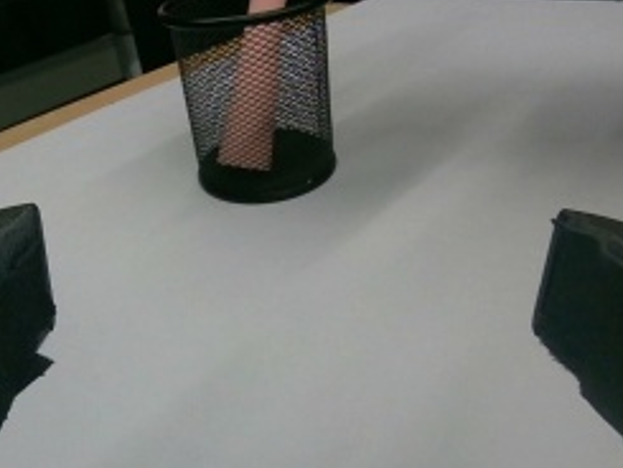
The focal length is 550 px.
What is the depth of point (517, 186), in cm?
28.9
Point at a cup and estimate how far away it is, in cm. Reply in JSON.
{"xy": [253, 57], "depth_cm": 26.1}
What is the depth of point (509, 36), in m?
0.482
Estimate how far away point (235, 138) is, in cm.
28.9
